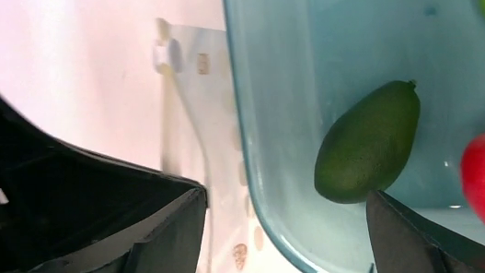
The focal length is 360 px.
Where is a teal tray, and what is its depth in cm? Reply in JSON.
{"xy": [339, 11], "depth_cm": 29.1}
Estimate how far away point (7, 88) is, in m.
0.455
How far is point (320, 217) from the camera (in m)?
0.318
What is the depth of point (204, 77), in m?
0.345
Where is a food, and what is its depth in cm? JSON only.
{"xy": [365, 148], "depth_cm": 22.6}
